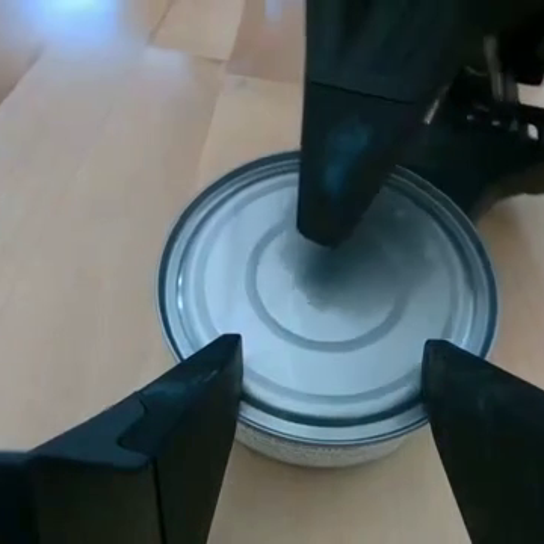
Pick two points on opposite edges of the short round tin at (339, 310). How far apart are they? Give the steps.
Real span: about 7.8 cm
Endpoints: (233, 171), (424, 422)
Span in the image = sqrt((424 - 233)^2 + (422 - 171)^2) = 315 px
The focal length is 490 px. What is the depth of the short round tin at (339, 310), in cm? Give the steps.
Depth = focal length * real span / span in the image = 490 * 7.8 / 315 = 12.1 cm
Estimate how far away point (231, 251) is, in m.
0.120
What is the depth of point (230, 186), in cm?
12.9
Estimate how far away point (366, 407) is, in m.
0.100
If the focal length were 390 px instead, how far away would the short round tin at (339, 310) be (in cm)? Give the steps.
Depth = focal length * real span / span in the image = 390 * 7.8 / 315 = 9.7 cm
